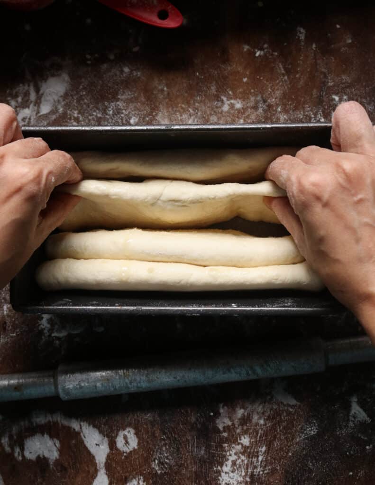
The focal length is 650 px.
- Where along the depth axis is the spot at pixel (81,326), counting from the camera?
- 524 millimeters
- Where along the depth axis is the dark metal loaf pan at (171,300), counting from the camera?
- 471 millimeters
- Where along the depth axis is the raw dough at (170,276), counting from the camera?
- 458 millimeters
